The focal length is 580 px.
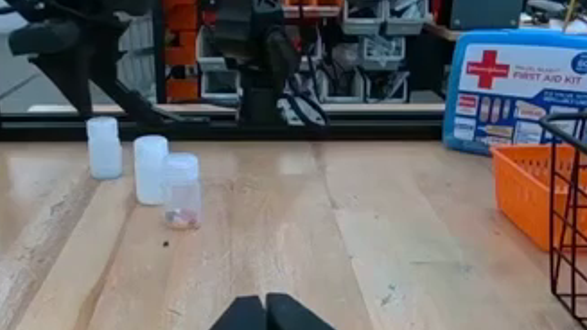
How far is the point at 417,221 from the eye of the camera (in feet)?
1.782

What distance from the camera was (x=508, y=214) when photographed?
55.0 centimetres

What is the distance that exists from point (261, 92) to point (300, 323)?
677 mm

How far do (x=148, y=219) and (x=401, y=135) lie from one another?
14.79 inches

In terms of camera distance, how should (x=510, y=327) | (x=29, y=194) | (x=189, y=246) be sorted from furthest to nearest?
(x=29, y=194), (x=189, y=246), (x=510, y=327)

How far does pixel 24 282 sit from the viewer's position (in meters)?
0.411

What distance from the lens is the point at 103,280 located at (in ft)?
1.382

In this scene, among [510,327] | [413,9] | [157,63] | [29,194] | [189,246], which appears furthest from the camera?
[157,63]

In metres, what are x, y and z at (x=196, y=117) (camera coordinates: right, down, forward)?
(-0.129, -0.062, 0.772)

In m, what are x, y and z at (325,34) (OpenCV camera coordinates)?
(0.127, -0.553, 2.621)

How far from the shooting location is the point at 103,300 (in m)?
0.395

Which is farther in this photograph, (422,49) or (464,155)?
(422,49)

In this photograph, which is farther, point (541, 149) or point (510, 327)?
point (541, 149)

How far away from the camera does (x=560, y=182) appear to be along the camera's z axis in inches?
20.26

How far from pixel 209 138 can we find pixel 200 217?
25.0 cm

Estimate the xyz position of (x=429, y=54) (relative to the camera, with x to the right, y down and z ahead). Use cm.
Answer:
(56.2, -45.8, 263.5)

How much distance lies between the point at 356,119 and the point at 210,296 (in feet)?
1.444

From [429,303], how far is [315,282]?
0.081 m

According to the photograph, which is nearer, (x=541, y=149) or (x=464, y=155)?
(x=541, y=149)

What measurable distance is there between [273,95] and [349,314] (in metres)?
0.408

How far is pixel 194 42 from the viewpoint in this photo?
284.7 cm

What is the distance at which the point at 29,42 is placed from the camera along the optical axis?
48.8cm

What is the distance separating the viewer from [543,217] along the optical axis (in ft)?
1.622
